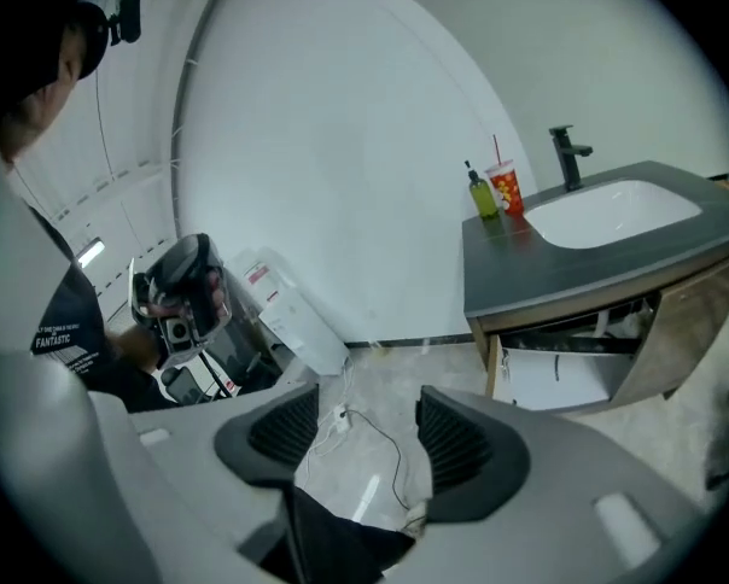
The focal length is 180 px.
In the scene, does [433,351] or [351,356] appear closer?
[433,351]

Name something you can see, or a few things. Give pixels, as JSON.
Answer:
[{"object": "cable", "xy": [397, 457]}, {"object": "white panel", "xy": [559, 380]}]

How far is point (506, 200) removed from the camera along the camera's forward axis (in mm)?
388

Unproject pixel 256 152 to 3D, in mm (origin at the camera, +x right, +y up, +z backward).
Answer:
(-589, 754, -763)

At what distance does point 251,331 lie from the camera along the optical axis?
6.173 ft

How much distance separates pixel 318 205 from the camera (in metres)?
0.84

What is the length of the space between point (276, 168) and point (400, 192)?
2.153 ft

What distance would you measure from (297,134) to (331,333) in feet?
4.42

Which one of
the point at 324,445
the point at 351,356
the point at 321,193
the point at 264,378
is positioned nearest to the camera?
the point at 321,193

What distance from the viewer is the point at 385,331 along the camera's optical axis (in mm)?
1238

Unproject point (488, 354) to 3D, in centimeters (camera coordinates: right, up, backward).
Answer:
(23.1, -11.7, -28.9)

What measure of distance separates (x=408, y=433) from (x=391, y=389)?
316mm

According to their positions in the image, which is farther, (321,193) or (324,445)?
(324,445)

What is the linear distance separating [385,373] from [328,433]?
55.9 centimetres

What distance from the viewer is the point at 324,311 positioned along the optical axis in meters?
1.40

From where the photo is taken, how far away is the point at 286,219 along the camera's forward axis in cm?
98.3

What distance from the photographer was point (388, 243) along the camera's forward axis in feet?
2.68

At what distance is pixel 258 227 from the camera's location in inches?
44.36
